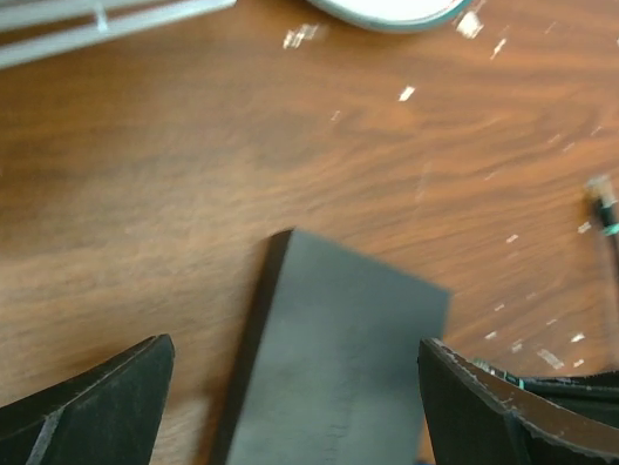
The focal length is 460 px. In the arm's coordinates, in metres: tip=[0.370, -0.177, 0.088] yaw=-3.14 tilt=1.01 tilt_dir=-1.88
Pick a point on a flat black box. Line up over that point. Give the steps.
Flat black box: pixel (330, 398)
Where the gripper would land: (230, 337)
Gap right in the image ≈ 0.040 m
Gap up in the image ≈ -0.028 m
Image right, in the arm's axes = (cos(yaw), sin(yaw)) = (cos(-3.14), sin(-3.14)) = (-1.000, -0.002)
Image up, in the arm's axes = (-sin(yaw), cos(yaw)) = (0.002, -1.000)
Move = gap right × image right + gap up × image up = 0.040 × (-1.000, -0.002) + (-0.028) × (0.002, -1.000) = (-0.040, 0.028) m
Target = tip + move = (0.370, -0.177) + (-0.040, 0.028) = (0.330, -0.149) m
Distance to move = √((-0.040)² + 0.028²) = 0.049 m
Lined up already (within 0.02 m)? 0.049 ≥ 0.02, so no
